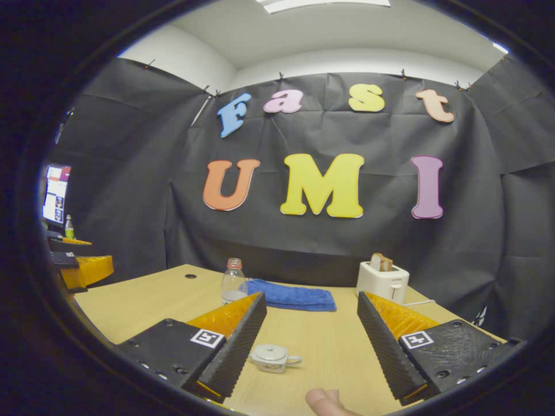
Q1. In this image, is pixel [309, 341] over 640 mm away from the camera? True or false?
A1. false

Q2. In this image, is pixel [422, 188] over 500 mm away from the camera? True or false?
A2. true

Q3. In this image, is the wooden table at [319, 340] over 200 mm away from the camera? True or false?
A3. true

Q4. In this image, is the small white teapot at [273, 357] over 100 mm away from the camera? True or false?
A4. true

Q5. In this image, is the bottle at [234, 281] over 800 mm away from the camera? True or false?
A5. false

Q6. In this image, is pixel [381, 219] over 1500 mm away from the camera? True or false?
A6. false

